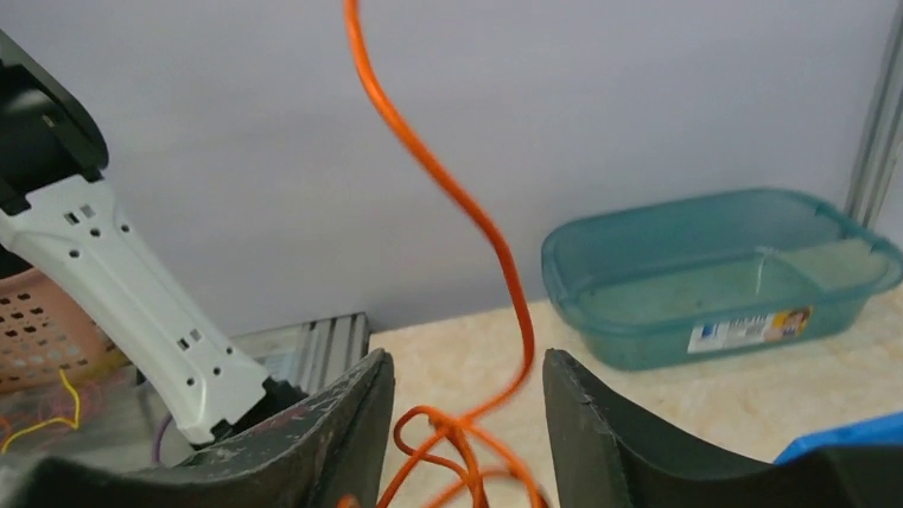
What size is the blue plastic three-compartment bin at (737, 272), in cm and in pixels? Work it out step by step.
Actual size ~ 37.1 cm
Opposite edges: (554, 305), (891, 243)
Size in pixels = sqrt((891 - 554)**2 + (305 - 243)**2) = 343 px
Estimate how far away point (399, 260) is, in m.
0.70
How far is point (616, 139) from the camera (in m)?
0.64
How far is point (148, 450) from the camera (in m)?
0.56
